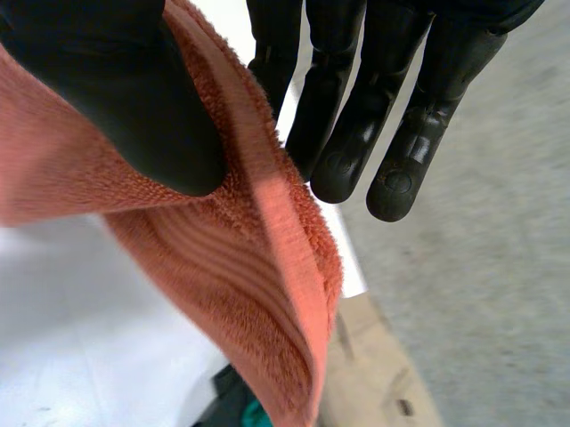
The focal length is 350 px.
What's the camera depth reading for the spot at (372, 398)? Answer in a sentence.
The camera is separated from the spot at (372, 398) by 32.7 centimetres.
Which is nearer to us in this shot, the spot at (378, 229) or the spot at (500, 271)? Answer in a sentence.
Checking the spot at (378, 229) against the spot at (500, 271), the one with less depth is the spot at (500, 271).
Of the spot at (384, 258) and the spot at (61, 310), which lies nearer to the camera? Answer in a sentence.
Between the spot at (384, 258) and the spot at (61, 310), the lens is nearest to the spot at (61, 310).
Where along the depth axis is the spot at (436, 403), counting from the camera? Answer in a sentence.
The z-distance from the camera to the spot at (436, 403) is 67.9 centimetres.
